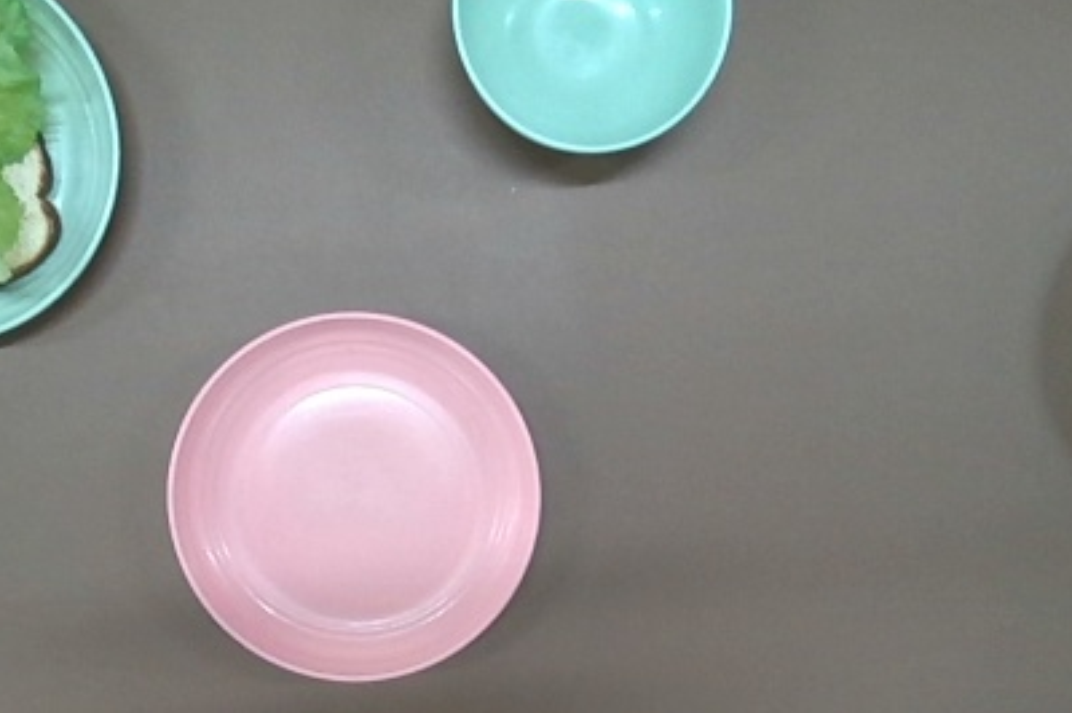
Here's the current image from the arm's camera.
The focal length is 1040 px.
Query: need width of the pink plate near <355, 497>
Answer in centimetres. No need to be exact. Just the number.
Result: 20
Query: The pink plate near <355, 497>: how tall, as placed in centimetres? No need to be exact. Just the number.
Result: 2
